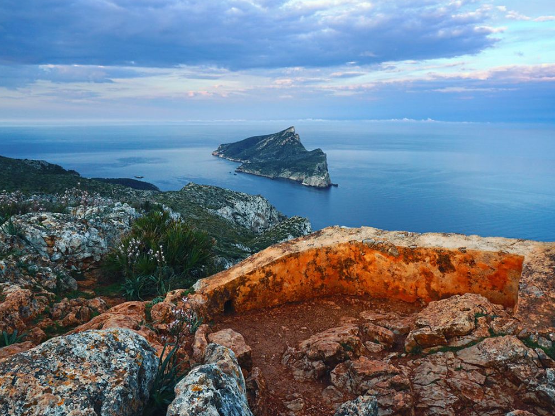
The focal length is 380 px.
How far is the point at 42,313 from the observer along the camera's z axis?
4756 millimetres

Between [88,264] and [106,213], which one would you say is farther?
[106,213]

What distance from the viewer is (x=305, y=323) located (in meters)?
5.73

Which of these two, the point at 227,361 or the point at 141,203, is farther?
the point at 141,203

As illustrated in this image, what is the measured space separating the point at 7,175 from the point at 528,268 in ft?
103

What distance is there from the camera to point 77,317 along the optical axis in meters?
4.85

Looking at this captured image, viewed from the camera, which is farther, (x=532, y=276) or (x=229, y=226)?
(x=229, y=226)

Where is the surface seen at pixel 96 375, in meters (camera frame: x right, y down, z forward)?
(-1.22, 1.13, 2.57)

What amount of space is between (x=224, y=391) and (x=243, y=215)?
3549 cm

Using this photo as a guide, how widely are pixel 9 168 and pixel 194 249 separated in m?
32.1

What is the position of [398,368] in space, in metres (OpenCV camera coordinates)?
(1.33, 1.77, 4.09)

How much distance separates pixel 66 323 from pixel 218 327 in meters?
1.91

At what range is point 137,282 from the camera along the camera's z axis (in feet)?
22.1

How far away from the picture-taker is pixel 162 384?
303 centimetres

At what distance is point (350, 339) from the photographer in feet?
14.8

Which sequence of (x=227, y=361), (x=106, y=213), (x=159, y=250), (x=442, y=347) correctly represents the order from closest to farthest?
1. (x=227, y=361)
2. (x=442, y=347)
3. (x=159, y=250)
4. (x=106, y=213)

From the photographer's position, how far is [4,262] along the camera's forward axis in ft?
19.0

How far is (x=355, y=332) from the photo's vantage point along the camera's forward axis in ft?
16.0

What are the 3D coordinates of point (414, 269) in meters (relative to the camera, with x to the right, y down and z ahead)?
(2.27, 1.02, 6.16)

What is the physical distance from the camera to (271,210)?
46637 millimetres

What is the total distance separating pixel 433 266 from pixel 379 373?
2.74m

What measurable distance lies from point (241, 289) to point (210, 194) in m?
32.0

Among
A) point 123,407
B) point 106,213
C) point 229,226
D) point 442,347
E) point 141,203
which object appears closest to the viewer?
point 123,407
